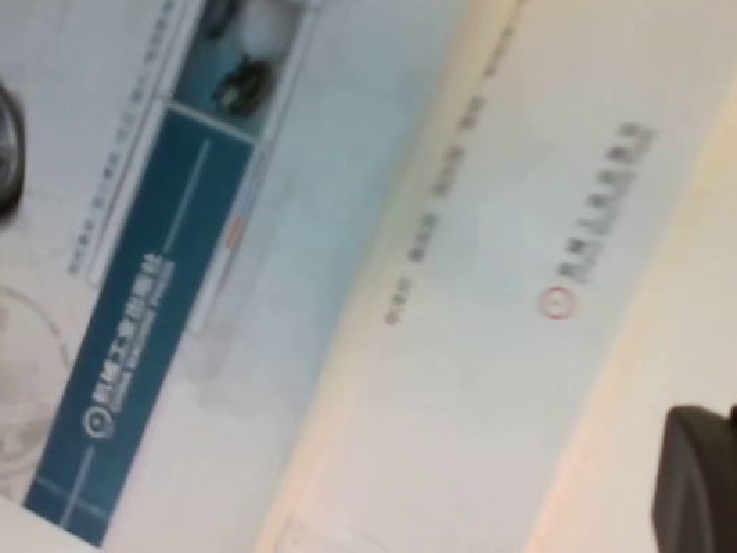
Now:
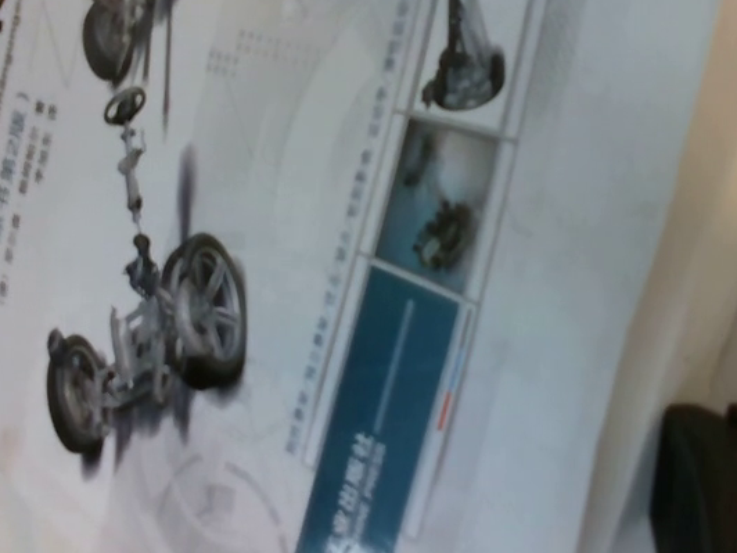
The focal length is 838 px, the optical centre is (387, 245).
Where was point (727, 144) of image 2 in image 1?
[463, 37]
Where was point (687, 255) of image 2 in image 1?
[430, 116]
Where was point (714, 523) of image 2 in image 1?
on the gripper
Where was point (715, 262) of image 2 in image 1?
[447, 123]
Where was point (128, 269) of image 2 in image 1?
out of view
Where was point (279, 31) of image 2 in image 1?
out of view
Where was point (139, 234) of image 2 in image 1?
out of view
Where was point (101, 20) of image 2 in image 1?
out of view
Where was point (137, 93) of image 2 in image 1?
out of view
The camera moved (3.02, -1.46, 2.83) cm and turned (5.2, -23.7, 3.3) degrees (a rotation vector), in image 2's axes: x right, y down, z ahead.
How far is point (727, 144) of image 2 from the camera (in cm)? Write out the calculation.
Match in image 1: (463, 37)
Lens distortion: small
With the camera's turn undone = (463, 37) rotated by (-5.2, 23.7, -3.3) degrees = (831, 80)
Parallax in x = 831 - 727 = 104 px
Pixels from centre = 831 - 387 = 444 px
Depth = (focal length × move right - pixels from centre × move ahead) / parallax = (838 × 3.02 - 444 × 2.83) / 104 = (2530.76 - 1256.52) / 104 = 1274.24 / 104 = 12.3 cm
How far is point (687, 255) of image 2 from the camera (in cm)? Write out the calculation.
Match in image 1: (430, 116)
Lens distortion: small
With the camera's turn undone = (430, 116) rotated by (-5.2, 23.7, -3.3) degrees = (798, 171)
Parallax in x = 798 - 687 = 111 px
Pixels from centre = 798 - 387 = 411 px
Depth = (focal length × move right - pixels from centre × move ahead) / parallax = (838 × 3.02 - 411 × 2.83) / 111 = (2530.76 - 1163.13) / 111 = 1367.63 / 111 = 12.3 cm
